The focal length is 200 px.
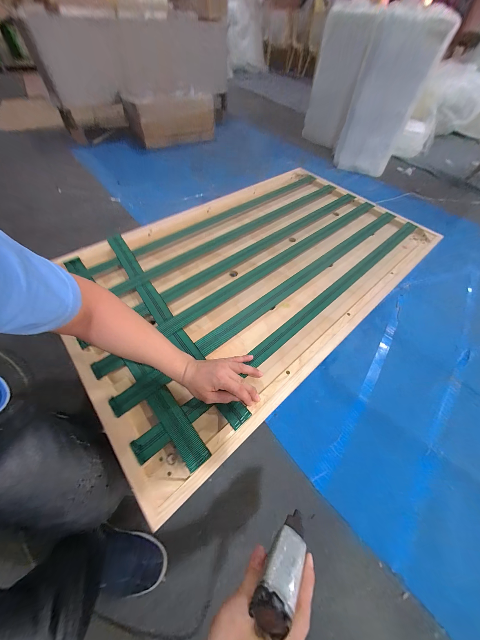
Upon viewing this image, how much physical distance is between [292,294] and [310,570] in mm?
541

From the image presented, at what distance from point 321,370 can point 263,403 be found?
21.45 inches

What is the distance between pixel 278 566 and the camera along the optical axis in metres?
0.250

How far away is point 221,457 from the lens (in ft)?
1.241

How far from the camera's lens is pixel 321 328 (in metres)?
0.549

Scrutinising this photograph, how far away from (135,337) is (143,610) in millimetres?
702

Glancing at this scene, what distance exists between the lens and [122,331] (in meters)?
0.359

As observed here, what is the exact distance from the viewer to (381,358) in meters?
0.920

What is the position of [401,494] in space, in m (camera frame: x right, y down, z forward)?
(0.518, 0.562, 0.654)

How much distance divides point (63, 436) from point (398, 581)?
0.917 meters

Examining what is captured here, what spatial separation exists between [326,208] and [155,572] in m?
1.304

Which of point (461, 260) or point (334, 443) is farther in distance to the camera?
point (461, 260)

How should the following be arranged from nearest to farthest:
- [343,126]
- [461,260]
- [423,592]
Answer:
[423,592]
[461,260]
[343,126]

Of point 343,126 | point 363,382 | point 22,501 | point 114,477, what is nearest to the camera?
point 22,501

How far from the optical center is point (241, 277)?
2.067 ft

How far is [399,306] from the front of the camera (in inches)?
42.39

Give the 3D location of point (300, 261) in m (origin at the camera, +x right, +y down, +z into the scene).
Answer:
(0.207, -0.200, 0.699)

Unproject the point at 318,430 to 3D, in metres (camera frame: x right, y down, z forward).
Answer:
(0.288, 0.403, 0.745)

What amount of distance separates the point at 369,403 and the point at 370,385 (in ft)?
0.258

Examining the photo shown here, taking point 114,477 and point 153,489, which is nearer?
point 153,489

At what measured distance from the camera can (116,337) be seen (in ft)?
1.166

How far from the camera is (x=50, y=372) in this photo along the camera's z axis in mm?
788

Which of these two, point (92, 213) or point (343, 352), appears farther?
point (92, 213)
